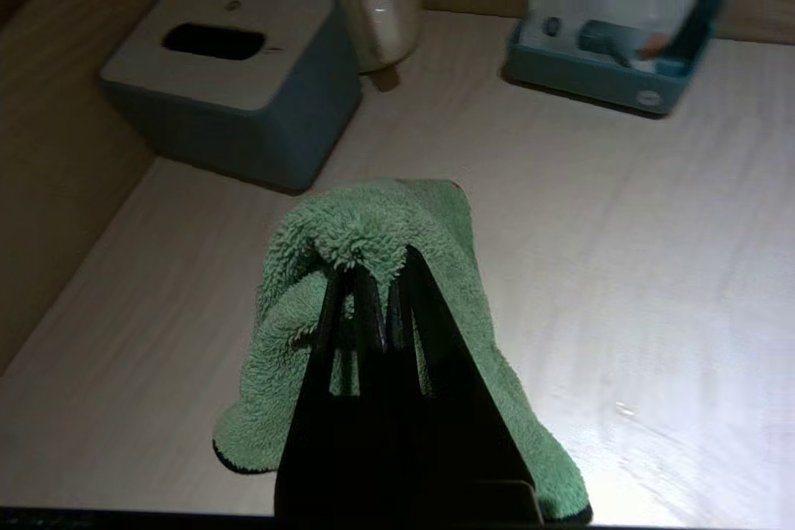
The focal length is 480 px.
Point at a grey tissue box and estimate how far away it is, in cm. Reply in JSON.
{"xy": [230, 82], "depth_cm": 31.3}
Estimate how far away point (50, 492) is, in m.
0.318
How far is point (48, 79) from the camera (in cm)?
33.0
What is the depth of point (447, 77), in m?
0.389
